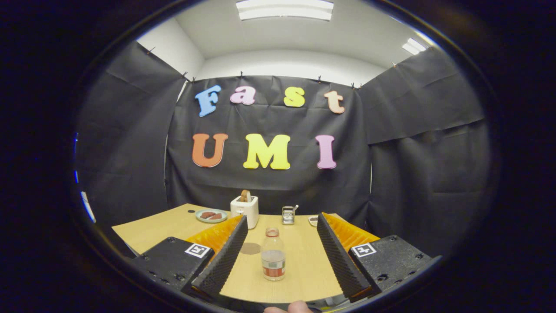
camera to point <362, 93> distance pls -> 111.1 cm.
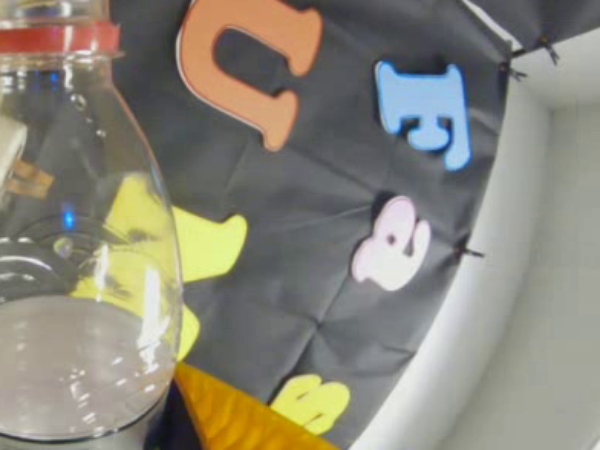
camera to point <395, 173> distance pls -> 123.2 cm.
